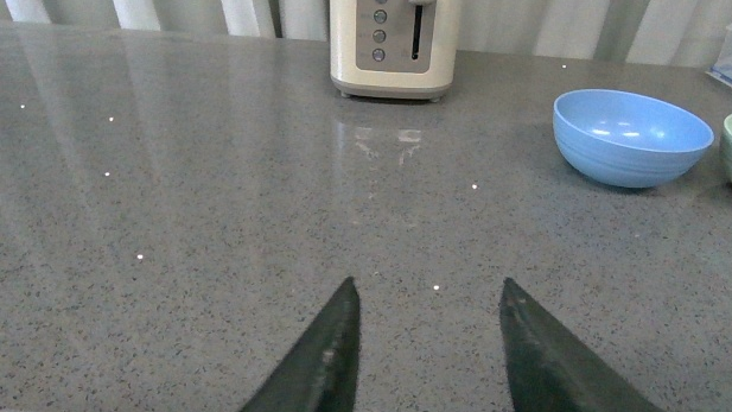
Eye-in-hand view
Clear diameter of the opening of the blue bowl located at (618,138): 126 mm
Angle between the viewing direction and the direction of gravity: 56 deg
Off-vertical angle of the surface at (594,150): 16 deg
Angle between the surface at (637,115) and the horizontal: 68 deg
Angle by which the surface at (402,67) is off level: 88 deg
